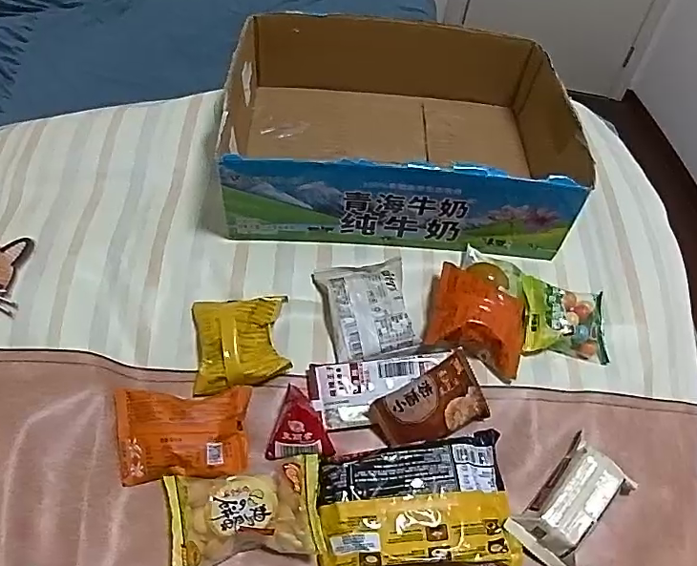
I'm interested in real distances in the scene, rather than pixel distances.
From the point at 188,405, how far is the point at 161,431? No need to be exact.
1in
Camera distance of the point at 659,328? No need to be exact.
18in
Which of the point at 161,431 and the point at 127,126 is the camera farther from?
The point at 127,126
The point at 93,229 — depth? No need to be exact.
19in
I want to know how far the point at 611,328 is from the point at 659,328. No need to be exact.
2in
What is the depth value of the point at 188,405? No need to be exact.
16in
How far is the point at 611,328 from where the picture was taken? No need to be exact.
18in
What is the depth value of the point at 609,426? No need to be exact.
16in
